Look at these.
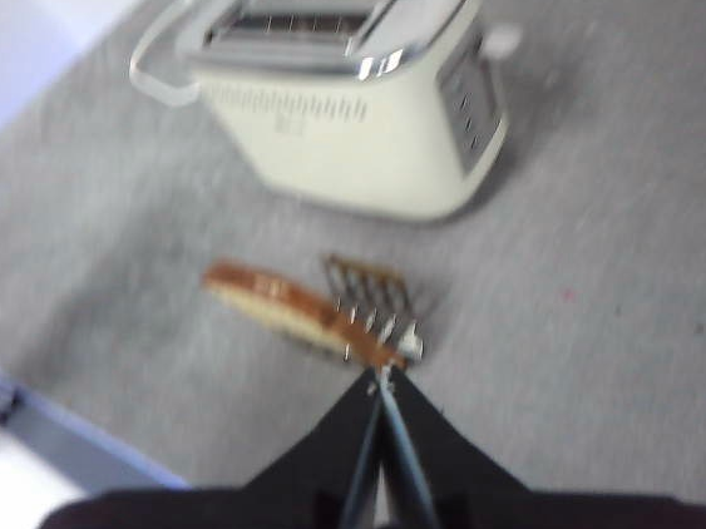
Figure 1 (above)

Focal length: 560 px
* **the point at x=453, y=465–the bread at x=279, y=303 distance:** 26.0 cm
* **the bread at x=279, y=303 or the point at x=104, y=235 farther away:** the point at x=104, y=235
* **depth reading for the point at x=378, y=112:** 39.9 cm
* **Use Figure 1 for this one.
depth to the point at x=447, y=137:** 42.7 cm
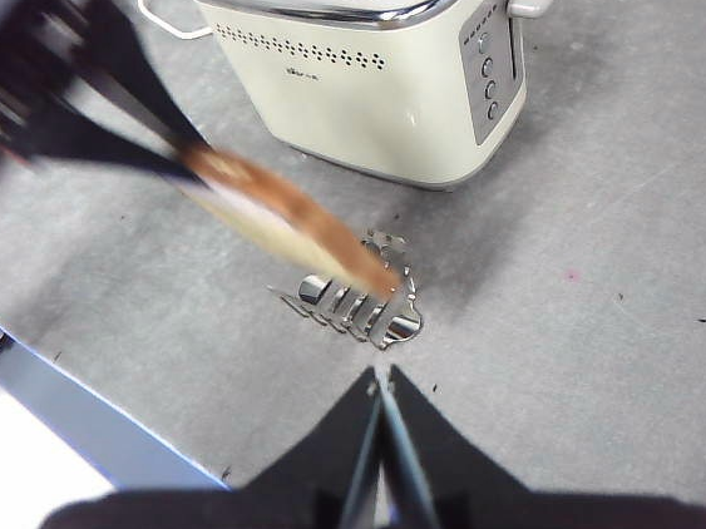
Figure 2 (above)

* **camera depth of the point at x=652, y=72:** 50.0 cm
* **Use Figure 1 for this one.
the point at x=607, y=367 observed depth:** 38.0 cm
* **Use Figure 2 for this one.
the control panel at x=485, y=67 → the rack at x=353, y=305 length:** 20.7 cm
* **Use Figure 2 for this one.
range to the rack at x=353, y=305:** 45.8 cm
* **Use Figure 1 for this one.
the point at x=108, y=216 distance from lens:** 68.6 cm
